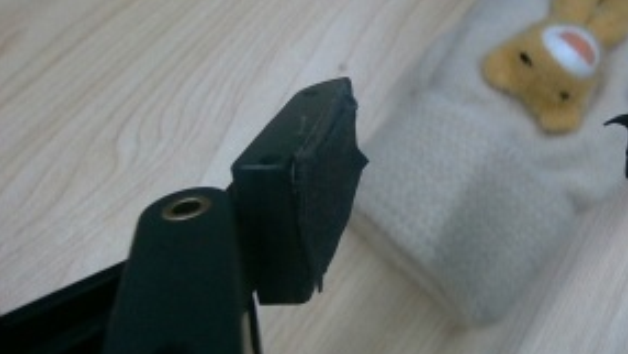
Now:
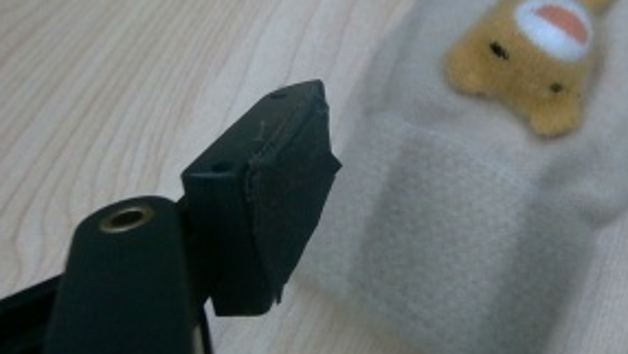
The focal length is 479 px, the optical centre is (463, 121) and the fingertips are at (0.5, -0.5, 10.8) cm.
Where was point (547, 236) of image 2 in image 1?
[539, 205]
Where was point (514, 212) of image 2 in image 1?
[517, 181]
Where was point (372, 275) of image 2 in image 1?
[404, 204]
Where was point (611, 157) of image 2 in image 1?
[598, 157]
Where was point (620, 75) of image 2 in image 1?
[616, 99]
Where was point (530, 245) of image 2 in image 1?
[525, 208]
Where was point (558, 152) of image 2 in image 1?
[558, 146]
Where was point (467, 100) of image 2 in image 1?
[495, 92]
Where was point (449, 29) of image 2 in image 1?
[489, 38]
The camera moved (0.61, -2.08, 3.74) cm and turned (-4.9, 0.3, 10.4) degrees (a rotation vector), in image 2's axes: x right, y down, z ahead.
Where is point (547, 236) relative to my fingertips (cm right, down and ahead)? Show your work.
Same point in image 1: (539, 205)
Lens distortion: small
With the camera's turn undone = (539, 205) rotated by (4.9, -0.3, -10.4) degrees = (546, 149)
Shift in y = 149 - 236 = -87 px
Pixels from centre = 149 - 121 = 28 px
Depth = (focal length × move down - pixels from centre × move ahead) / shift = (479 × (-2.08) - 28 × 3.74) / (-87) = (-996.32 - 104.72) / (-87) = -1101.04 / (-87) = 12.7 cm
Right of the camera = (x - centre x) × depth / focal length = (547 - 463) × 12.7 / 479 = 2.2 cm
Down from the camera = (y - centre y) × depth / focal length = (236 - 121) × 12.7 / 479 = 3.0 cm
Offset = (right, down, depth) - fingertips = (2.2, 3.0, 12.7) - (0.5, -0.5, 10.8) = (1.7, 3.5, 1.9) cm
Would closing now pinch that exact spot? no
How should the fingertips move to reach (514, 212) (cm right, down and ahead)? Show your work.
Same point in image 1: (517, 181)
Lens distortion: small
With the camera's turn undone = (517, 181) rotated by (4.9, -0.3, -10.4) degrees = (520, 130)
Shift in y = 130 - 212 = -82 px
Pixels from centre = 130 - 121 = 9 px
Depth = (focal length × move down - pixels from centre × move ahead) / shift = (479 × (-2.08) - 9 × 3.74) / (-82) = (-996.32 - 33.66) / (-82) = -1029.98 / (-82) = 12.6 cm
Right of the camera = (x - centre x) × depth / focal length = (514 - 463) × 12.6 / 479 = 1.3 cm
Down from the camera = (y - centre y) × depth / focal length = (212 - 121) × 12.6 / 479 = 2.4 cm
Offset = (right, down, depth) - fingertips = (1.3, 2.4, 12.6) - (0.5, -0.5, 10.8) = (0.8, 2.9, 1.8) cm
Would closing now pinch that exact spot? no
